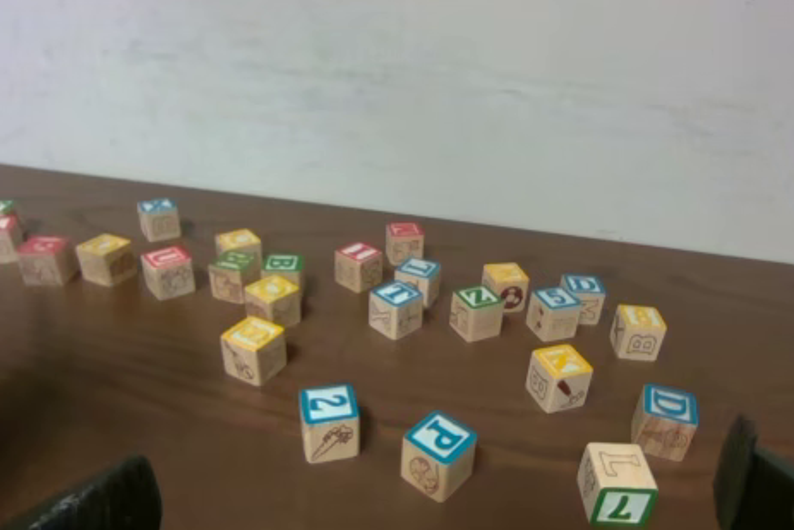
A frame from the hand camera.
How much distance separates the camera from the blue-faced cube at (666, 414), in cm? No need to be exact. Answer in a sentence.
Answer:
The camera is separated from the blue-faced cube at (666, 414) by 33 cm.
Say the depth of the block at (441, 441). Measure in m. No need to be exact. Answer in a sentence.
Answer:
Looking through the camera, the block at (441, 441) is about 0.29 m away.
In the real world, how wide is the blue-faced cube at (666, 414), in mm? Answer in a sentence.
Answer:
Edge to edge, the blue-faced cube at (666, 414) spans 35 mm.
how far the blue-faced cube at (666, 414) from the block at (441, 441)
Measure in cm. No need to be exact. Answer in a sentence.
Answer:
Between the blue-faced cube at (666, 414) and the block at (441, 441), the distance is 14 cm.
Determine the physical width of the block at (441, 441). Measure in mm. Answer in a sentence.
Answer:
The real-world width of the block at (441, 441) is close to 42 mm.
